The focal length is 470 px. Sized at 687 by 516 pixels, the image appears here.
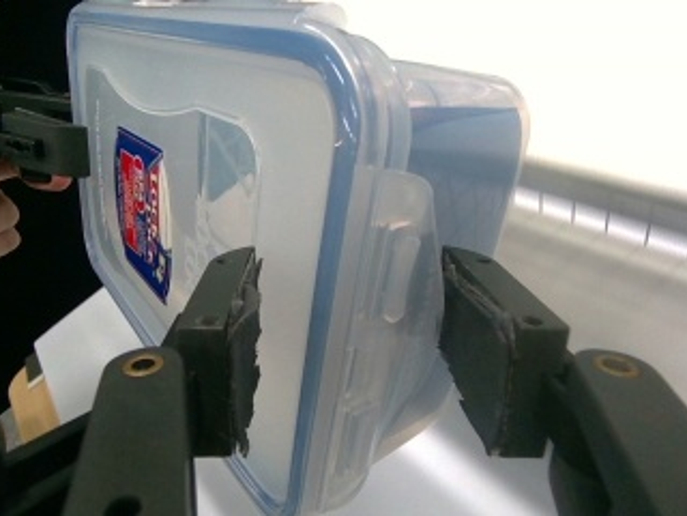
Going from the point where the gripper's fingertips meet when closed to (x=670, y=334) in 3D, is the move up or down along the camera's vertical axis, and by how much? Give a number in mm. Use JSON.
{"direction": "down", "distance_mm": 37}

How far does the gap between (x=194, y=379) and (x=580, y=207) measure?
1.254ft

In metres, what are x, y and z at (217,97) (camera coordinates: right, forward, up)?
(-0.033, 0.119, 0.042)

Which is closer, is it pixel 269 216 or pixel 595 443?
pixel 595 443

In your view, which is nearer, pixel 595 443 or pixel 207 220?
pixel 595 443

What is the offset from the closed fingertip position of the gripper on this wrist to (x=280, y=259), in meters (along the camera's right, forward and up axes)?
(-0.014, -0.013, 0.008)

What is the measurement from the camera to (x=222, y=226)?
0.134 meters

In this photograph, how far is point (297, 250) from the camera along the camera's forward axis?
0.310 feet

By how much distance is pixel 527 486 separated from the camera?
0.272 m

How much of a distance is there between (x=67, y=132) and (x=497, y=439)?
201 millimetres

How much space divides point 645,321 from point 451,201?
0.841 feet

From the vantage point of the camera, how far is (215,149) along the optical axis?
5.04 inches

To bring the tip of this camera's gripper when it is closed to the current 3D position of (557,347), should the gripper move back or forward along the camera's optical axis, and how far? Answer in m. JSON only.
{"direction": "back", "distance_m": 0.039}

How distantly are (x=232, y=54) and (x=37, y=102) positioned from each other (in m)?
0.189

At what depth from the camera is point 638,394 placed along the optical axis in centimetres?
6.5

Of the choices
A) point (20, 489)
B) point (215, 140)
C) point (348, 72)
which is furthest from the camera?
point (215, 140)

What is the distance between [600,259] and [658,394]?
30.8cm

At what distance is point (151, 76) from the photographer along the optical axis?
16.2 cm

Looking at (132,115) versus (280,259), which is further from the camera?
(132,115)

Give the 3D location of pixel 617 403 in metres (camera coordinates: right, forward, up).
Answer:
(0.035, 0.063, -0.019)

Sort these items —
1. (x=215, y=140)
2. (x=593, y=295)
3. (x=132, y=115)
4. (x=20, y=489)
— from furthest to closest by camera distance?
1. (x=593, y=295)
2. (x=132, y=115)
3. (x=215, y=140)
4. (x=20, y=489)

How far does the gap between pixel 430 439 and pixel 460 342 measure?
0.241m

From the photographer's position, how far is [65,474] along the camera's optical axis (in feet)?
0.196

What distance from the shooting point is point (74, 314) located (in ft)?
1.738

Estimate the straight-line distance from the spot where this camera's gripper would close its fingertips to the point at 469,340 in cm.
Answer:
3.5

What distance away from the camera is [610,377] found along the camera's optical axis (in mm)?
68

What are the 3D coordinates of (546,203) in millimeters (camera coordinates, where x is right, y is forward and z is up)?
(166, 397, 45)
